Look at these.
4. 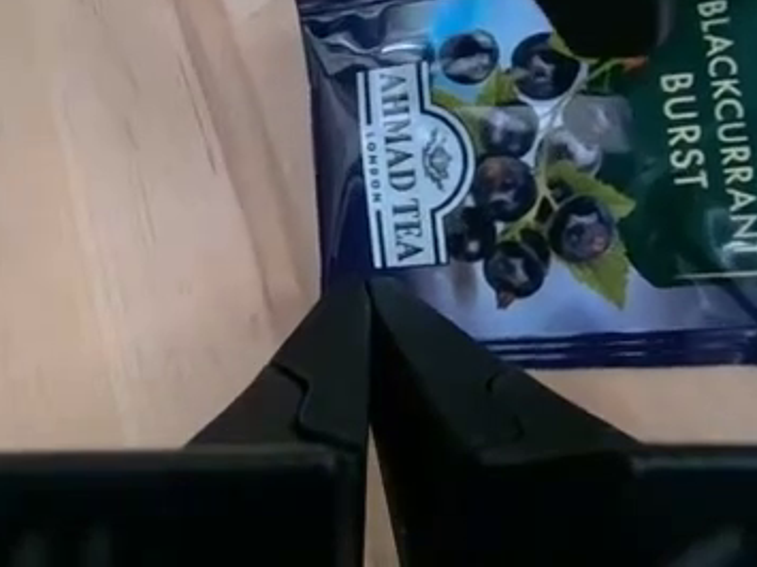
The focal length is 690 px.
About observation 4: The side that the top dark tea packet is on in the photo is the right.
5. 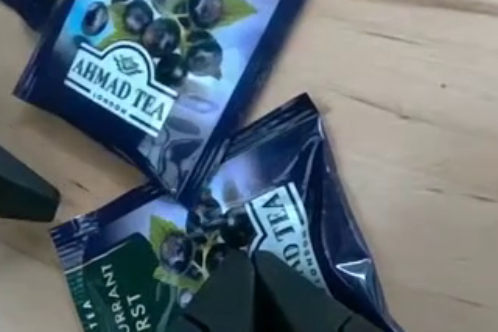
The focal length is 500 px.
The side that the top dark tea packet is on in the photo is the left.
